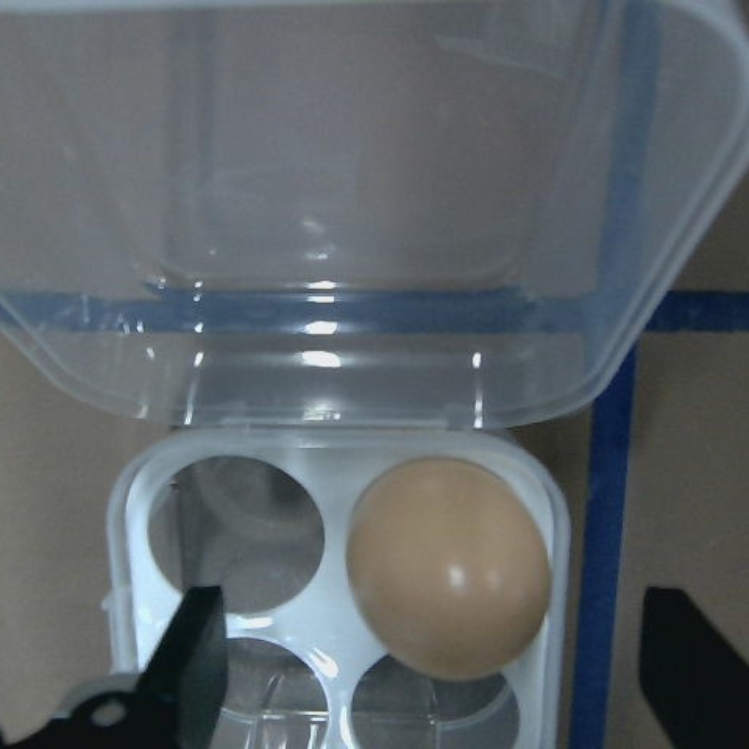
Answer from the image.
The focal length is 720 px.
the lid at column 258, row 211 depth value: 180 mm
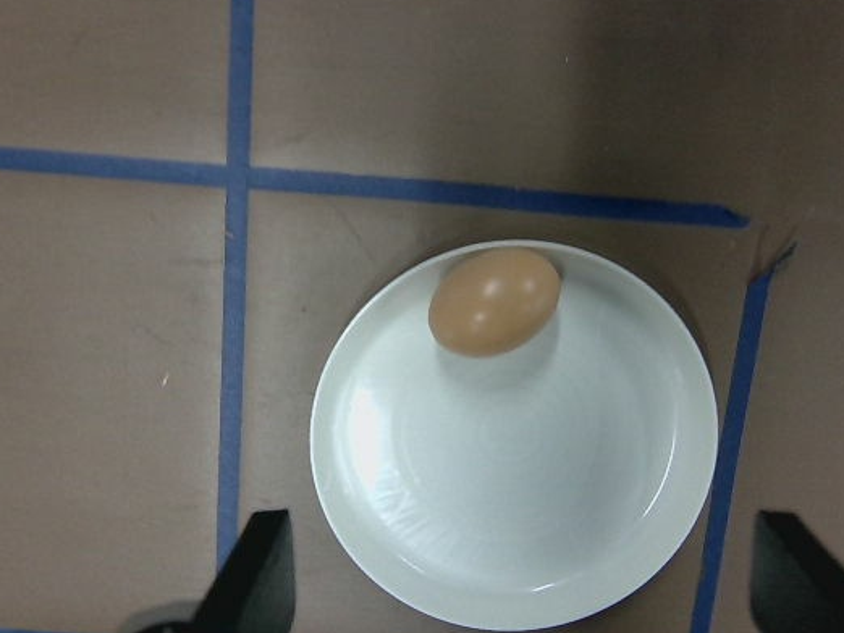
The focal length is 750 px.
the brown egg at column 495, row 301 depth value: 305 mm
